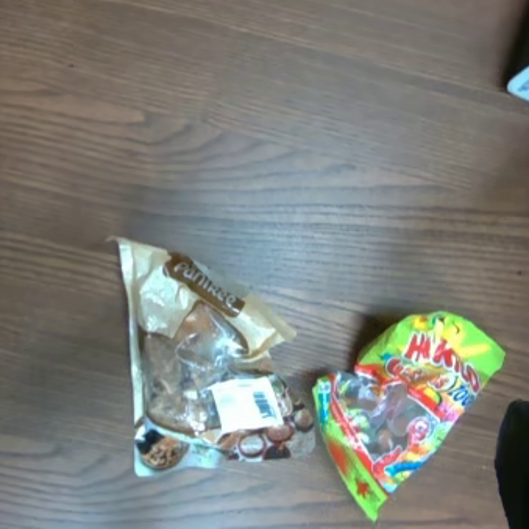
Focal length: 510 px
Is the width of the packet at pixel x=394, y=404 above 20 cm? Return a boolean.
false
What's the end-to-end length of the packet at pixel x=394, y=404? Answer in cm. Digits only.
15.4
